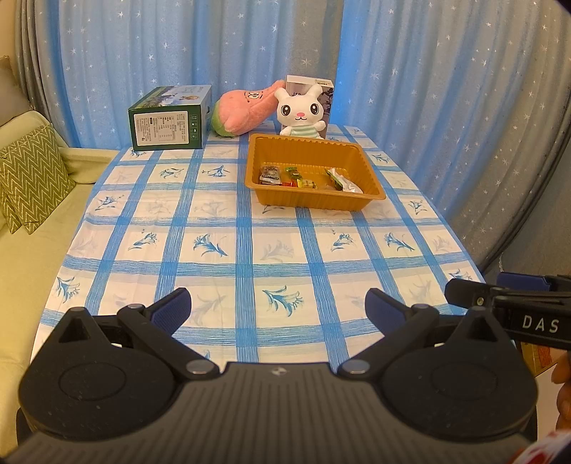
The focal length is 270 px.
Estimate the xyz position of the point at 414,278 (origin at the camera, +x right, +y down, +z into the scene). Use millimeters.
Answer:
(240, 93, 419)

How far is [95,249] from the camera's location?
39.1 cm

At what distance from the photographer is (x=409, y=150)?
3.061ft

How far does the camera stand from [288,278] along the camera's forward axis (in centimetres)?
40.4

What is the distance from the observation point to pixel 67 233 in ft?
2.69

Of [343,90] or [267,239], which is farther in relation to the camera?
[343,90]

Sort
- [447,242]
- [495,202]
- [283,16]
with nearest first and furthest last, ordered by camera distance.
[447,242] → [283,16] → [495,202]

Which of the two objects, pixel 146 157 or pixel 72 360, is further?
pixel 146 157

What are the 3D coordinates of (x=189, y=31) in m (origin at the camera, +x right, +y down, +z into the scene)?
(-0.325, -0.713, 0.745)

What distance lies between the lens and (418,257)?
1.504 feet

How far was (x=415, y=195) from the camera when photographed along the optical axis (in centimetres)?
61.8

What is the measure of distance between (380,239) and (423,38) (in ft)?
2.52

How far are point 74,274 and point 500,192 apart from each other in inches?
62.12

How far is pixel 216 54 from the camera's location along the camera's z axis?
81.8cm

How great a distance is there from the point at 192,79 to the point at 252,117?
407 millimetres

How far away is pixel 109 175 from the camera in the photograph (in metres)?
0.55

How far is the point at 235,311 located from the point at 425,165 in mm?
997

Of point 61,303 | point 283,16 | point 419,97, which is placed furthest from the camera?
point 419,97

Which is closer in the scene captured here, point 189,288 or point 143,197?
point 189,288

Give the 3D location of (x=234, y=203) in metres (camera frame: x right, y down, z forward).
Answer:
(-0.086, -0.044, 0.524)

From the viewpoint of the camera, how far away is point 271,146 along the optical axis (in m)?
0.62

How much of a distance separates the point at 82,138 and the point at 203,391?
1.54 m

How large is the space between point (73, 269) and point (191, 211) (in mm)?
252
